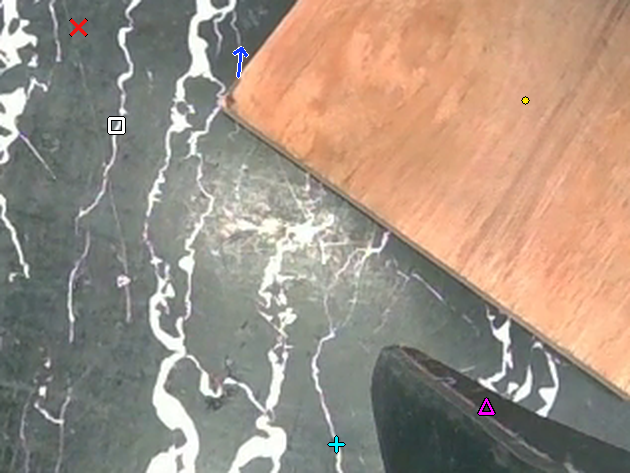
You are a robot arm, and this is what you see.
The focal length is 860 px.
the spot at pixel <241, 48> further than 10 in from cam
yes

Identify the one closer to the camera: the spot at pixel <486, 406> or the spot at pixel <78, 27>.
the spot at pixel <486, 406>

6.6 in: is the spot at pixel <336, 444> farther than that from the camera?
yes

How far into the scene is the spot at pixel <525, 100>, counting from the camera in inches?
15.9 in

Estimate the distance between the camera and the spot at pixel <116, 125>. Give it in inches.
16.4 in

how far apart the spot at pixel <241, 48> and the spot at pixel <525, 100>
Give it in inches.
5.2 in

